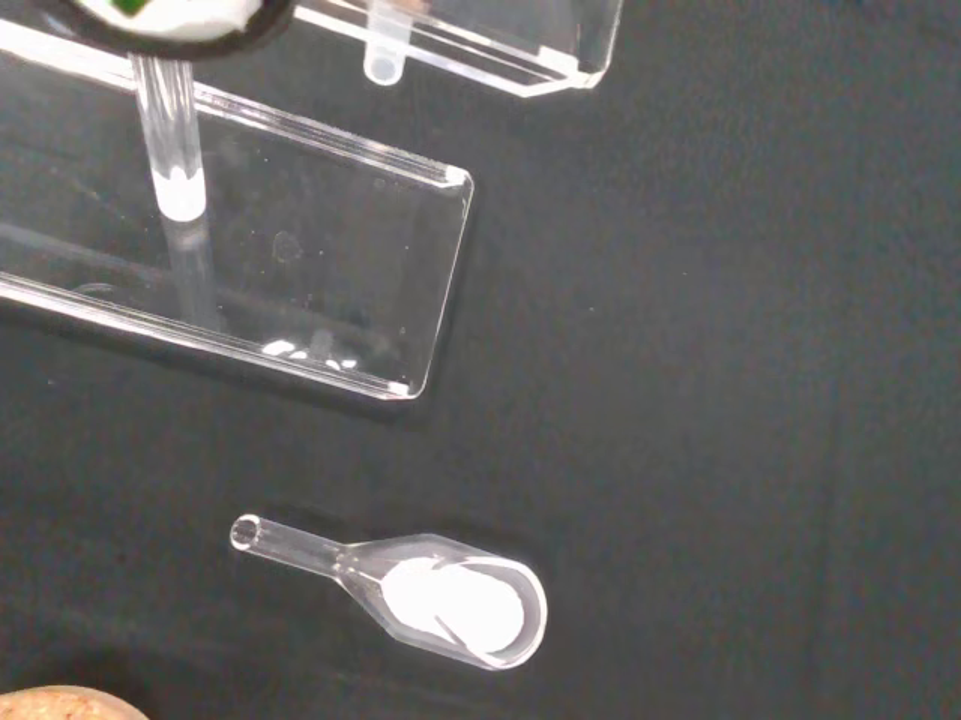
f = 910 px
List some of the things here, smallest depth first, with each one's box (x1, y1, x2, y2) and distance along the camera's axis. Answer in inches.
- clear plastic tray: [296, 0, 623, 98], 6.4 in
- clear plastic tube: [131, 54, 206, 222], 10.4 in
- clear plastic tube: [231, 514, 345, 582], 11.9 in
- clear plastic scoop: [230, 514, 547, 670], 12.1 in
- clear plastic tray: [0, 20, 473, 399], 13.4 in

